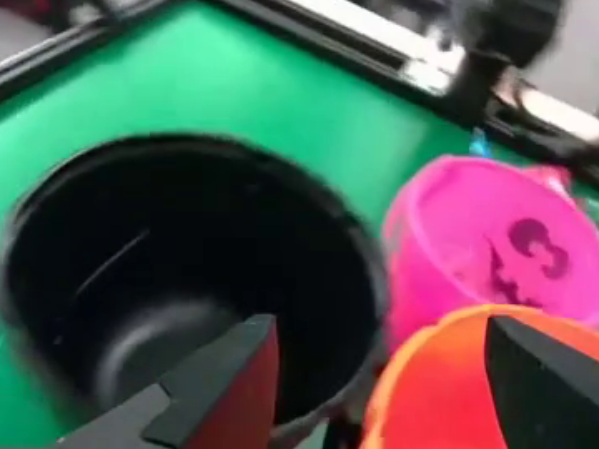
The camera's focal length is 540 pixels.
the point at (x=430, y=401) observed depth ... 0.277 m
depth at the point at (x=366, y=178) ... 0.534 m
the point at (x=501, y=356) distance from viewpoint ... 0.094 m
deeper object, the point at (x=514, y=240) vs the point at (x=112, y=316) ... the point at (x=514, y=240)
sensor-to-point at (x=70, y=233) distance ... 0.290 m
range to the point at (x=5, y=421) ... 0.315 m
